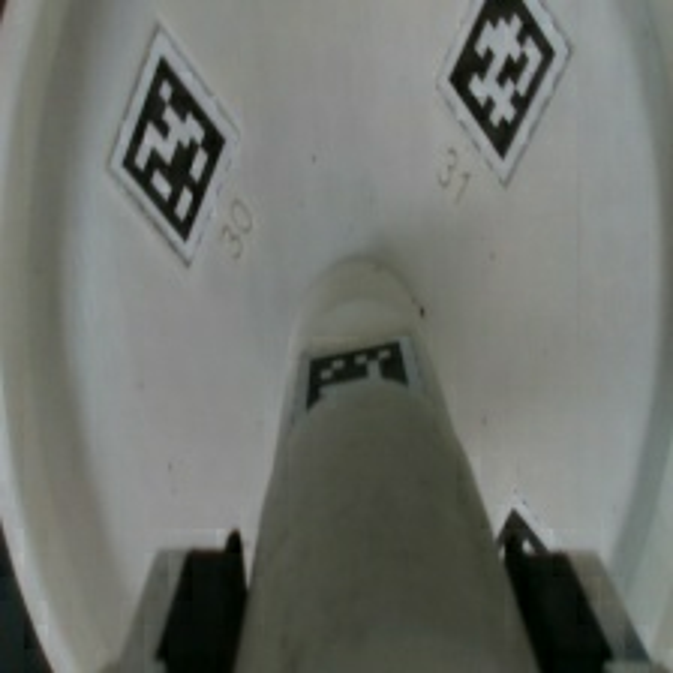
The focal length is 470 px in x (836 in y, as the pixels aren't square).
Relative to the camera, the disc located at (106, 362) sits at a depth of 13.8 centimetres.
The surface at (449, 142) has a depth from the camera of 12.8 centimetres.
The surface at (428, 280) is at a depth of 13.4 centimetres.
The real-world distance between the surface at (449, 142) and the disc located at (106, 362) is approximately 10.3 centimetres.
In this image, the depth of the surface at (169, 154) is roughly 12.8 centimetres.
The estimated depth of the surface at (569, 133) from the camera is 12.7 centimetres.
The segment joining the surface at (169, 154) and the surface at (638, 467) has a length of 14.5 centimetres.
